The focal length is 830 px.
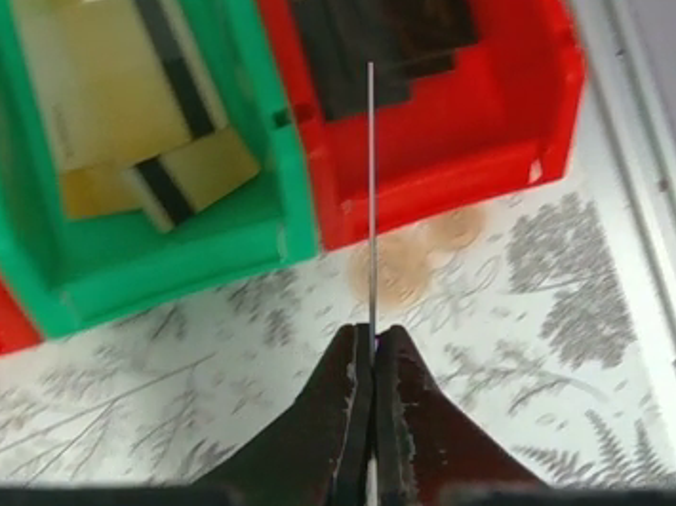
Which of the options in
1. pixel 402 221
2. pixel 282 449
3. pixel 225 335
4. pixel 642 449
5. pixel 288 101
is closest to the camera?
pixel 282 449

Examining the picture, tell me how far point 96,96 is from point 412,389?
0.307 meters

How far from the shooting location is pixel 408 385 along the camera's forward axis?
0.357 feet

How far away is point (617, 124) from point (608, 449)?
6.66 inches

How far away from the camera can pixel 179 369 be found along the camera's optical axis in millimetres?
388

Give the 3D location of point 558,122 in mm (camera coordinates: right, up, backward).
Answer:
(96, 57, -353)

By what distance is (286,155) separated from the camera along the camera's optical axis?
317mm

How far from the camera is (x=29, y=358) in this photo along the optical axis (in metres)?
0.380

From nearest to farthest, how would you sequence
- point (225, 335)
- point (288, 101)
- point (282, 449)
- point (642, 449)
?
point (282, 449) → point (288, 101) → point (225, 335) → point (642, 449)

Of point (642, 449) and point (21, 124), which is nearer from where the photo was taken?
point (21, 124)

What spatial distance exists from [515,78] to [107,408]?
0.792ft

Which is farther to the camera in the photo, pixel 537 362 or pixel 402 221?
pixel 537 362

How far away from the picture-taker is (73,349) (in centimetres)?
38.2

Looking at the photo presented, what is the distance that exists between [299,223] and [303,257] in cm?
2.2

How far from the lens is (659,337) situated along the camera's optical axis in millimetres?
421

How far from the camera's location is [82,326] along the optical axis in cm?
34.3

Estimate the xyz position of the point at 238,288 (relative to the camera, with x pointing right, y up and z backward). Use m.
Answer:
(-0.046, -0.017, -0.392)

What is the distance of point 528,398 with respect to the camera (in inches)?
16.17

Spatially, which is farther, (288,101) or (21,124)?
(21,124)

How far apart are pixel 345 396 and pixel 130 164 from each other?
0.967 feet

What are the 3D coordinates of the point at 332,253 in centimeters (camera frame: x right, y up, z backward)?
(-0.2, 0.0, -39.8)

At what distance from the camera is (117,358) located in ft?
1.262

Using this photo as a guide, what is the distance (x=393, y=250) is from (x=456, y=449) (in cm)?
31.6
